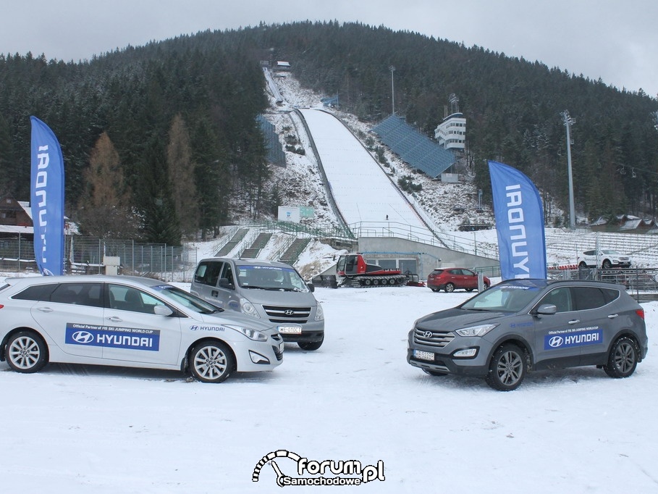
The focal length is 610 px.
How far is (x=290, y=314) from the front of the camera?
12.4 metres

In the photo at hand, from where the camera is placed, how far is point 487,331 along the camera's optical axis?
8908 millimetres

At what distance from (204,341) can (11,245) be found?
28.2m

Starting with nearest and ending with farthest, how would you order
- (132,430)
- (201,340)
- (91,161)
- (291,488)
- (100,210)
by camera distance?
(291,488), (132,430), (201,340), (100,210), (91,161)

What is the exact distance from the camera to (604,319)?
10008 millimetres

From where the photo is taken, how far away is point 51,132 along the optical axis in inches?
698

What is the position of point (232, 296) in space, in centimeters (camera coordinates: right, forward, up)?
(-205, 1290, -105)

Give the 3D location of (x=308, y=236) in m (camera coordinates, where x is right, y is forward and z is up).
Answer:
(-1.66, 49.98, 0.86)

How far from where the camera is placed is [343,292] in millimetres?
29798

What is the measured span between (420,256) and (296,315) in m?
34.4

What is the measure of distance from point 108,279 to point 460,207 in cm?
7363

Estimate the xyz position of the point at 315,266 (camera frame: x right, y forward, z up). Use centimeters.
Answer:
(-95, 4211, -137)

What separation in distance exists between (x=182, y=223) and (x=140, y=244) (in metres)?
16.3

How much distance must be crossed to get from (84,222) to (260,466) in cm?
4246

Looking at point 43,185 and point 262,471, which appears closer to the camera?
point 262,471

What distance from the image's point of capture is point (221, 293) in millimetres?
13368

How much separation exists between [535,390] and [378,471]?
459 cm

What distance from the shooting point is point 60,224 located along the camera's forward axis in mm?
17572

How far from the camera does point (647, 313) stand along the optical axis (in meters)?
19.5

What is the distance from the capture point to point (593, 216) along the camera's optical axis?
74.8 meters

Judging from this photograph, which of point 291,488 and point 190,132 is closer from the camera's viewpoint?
point 291,488

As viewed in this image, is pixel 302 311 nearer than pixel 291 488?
No

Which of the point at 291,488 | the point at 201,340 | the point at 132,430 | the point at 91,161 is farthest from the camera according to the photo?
the point at 91,161
